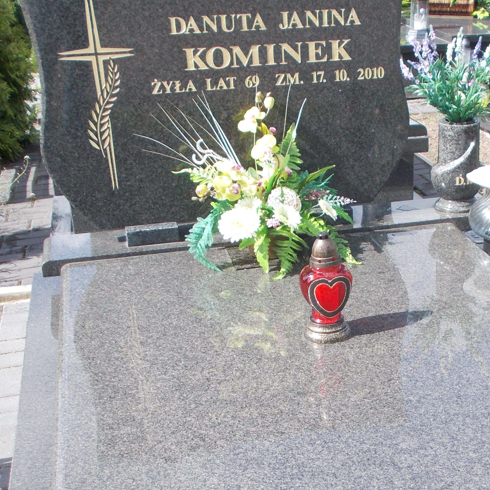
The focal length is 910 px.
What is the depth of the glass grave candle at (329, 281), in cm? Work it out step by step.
Edges: (325, 232), (325, 343)
Physical span ≈ 26.5 cm
Span in pixels = 343 − 232 = 111 px
Distance = focal length × physical span ÷ span in pixels = 910 × 26.5 ÷ 111 = 217.3 cm
